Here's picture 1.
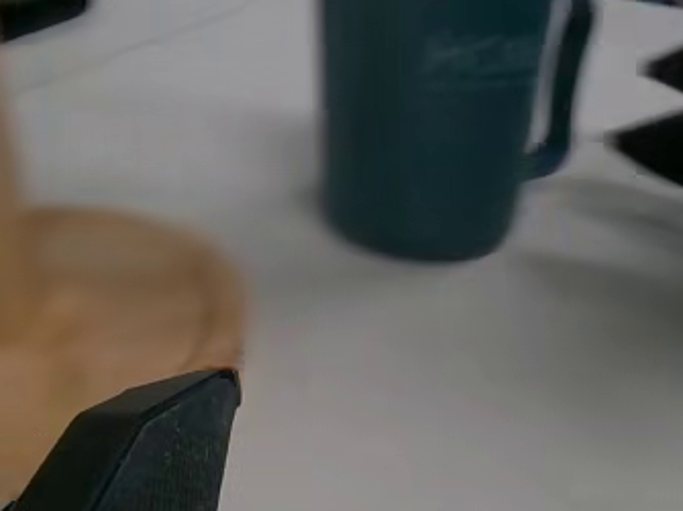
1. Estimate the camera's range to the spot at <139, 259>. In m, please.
approximately 0.257 m
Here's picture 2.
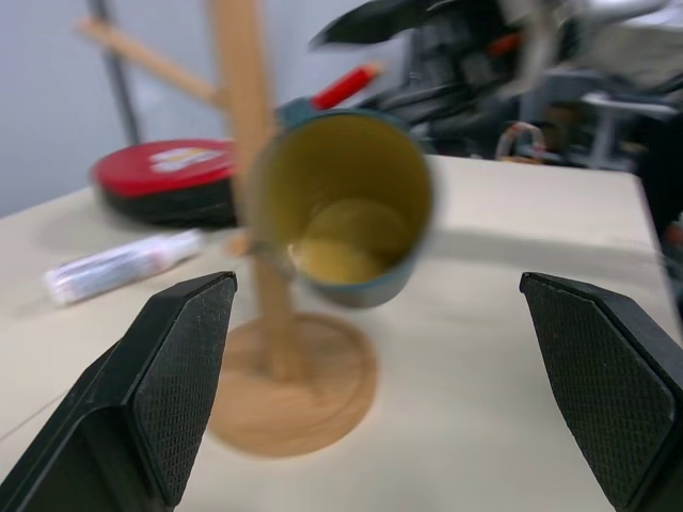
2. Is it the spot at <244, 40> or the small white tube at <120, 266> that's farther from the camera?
the small white tube at <120, 266>
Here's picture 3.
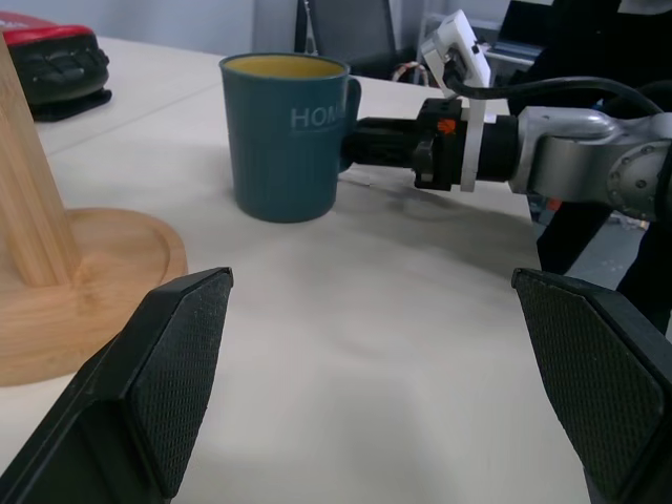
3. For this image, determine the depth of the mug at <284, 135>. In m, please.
approximately 0.243 m
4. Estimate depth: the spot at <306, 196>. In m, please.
approximately 0.273 m
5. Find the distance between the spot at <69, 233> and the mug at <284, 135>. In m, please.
approximately 0.123 m
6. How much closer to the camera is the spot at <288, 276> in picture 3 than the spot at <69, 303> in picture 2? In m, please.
0.141 m
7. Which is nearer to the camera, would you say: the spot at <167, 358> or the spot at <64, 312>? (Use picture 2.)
the spot at <167, 358>
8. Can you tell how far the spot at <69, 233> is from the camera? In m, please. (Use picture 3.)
approximately 0.201 m
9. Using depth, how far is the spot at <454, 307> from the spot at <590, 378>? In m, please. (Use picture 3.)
approximately 0.159 m
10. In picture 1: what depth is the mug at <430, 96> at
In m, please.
approximately 0.249 m
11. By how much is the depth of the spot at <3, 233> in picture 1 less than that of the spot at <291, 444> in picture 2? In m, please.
0.034 m
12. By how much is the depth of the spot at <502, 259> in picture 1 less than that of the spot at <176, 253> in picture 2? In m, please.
0.140 m
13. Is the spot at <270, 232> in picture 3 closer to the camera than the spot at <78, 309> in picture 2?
yes
